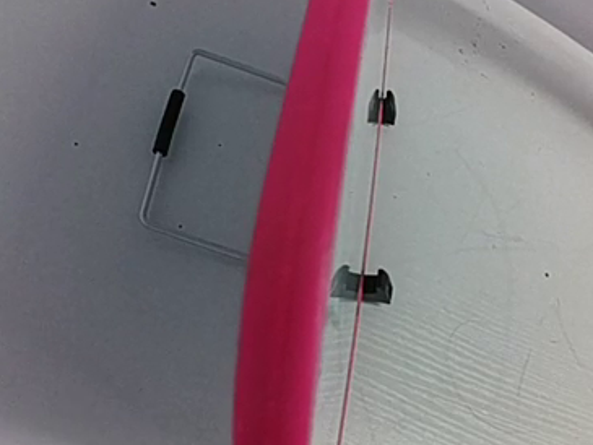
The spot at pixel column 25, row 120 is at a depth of 354 millimetres.
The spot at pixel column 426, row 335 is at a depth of 369 millimetres.
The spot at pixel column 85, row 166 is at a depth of 353 millimetres.
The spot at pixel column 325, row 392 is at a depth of 332 millimetres.
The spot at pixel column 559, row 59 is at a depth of 577 millimetres.
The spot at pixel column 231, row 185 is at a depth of 378 millimetres.
